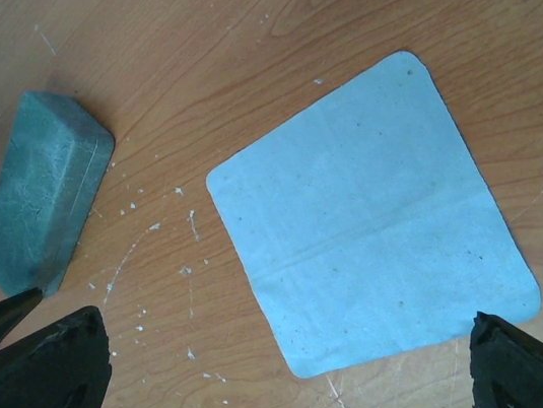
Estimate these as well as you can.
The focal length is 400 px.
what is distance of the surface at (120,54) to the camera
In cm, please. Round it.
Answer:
27cm or so.
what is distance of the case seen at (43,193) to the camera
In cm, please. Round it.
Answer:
28cm or so.
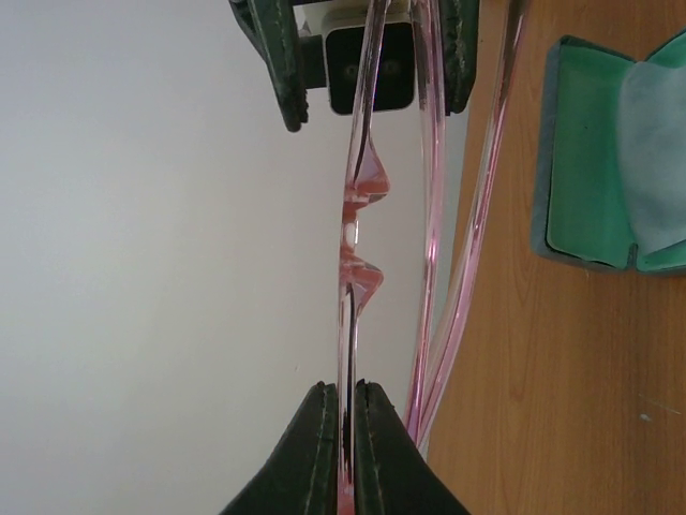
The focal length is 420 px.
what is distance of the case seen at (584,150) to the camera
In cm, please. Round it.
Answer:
28cm or so.
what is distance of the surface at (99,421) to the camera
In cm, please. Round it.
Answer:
53cm or so.
